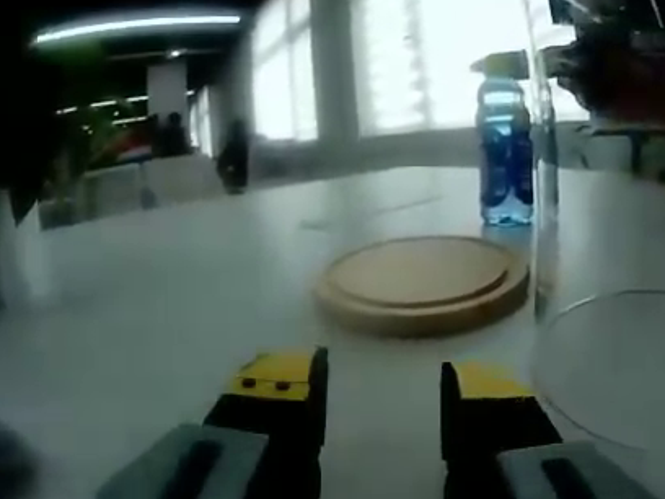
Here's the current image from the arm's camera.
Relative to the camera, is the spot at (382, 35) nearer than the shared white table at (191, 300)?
no
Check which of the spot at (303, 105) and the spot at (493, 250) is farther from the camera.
spot at (303, 105)
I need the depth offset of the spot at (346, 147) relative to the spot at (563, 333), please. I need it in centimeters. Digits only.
237.3
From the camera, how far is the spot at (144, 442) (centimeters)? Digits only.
13.1
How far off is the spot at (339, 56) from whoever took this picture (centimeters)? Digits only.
235.3
